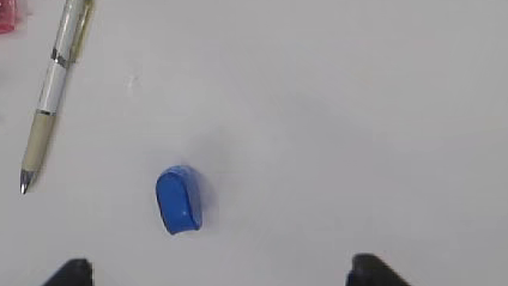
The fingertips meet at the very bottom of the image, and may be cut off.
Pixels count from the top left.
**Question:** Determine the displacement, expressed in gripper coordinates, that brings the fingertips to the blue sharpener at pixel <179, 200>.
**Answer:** Left: 18 mm, then down: 92 mm, then forward: 195 mm.

